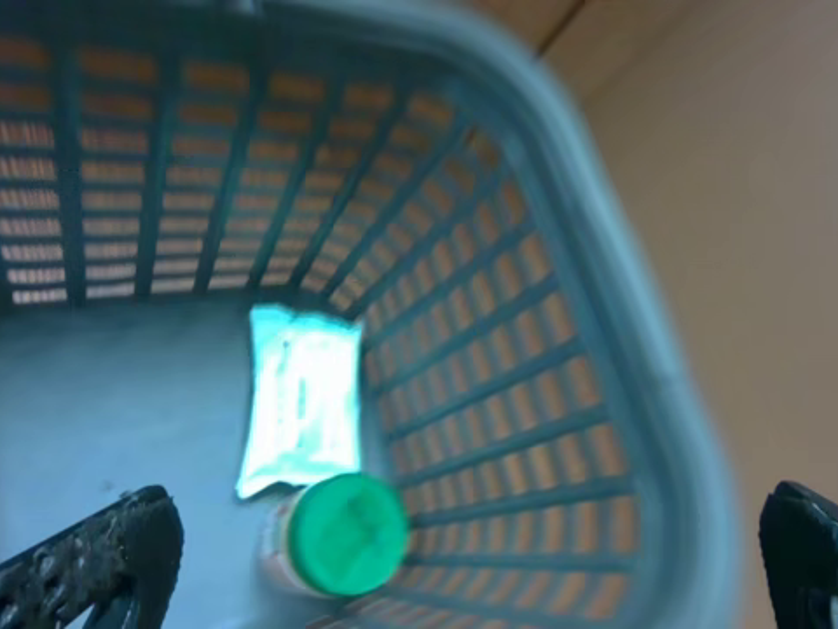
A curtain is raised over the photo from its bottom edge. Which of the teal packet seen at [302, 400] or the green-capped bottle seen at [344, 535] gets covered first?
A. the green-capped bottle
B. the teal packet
A.
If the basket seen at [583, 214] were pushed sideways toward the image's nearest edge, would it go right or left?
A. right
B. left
A.
